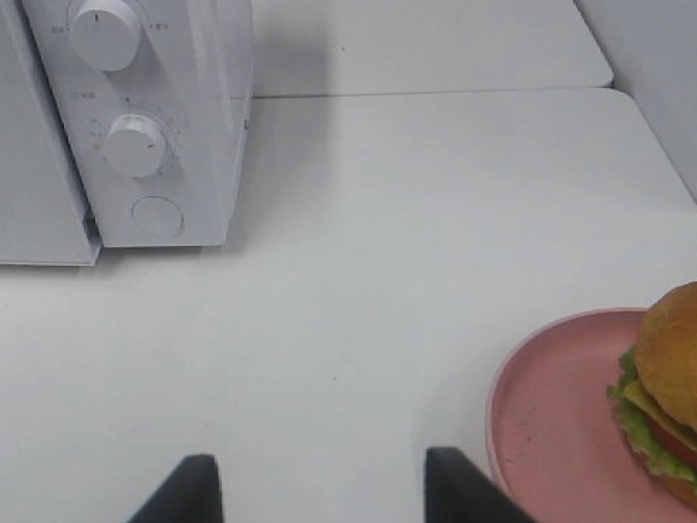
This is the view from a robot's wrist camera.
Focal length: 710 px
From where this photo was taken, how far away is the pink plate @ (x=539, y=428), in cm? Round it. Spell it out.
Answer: Forty-two centimetres
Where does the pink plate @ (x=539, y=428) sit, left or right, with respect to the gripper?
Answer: Right
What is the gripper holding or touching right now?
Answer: Nothing
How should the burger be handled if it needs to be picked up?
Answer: Gently, without squashing it
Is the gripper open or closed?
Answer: The gripper is open, with its two fingers spread apart.
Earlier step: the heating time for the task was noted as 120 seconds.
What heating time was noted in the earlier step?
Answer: 120 seconds
